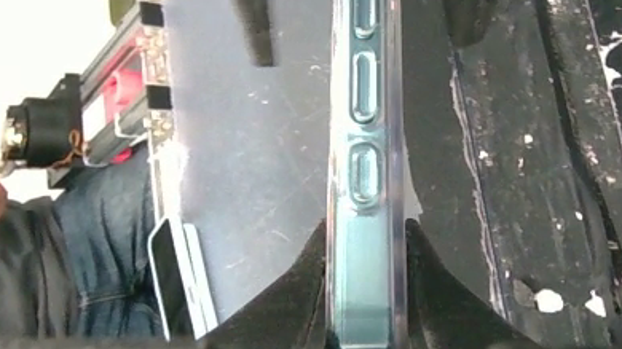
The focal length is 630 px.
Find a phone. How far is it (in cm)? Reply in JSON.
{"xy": [366, 281], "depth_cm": 8.3}
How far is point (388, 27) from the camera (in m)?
0.097
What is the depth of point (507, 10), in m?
0.372
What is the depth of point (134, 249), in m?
0.925
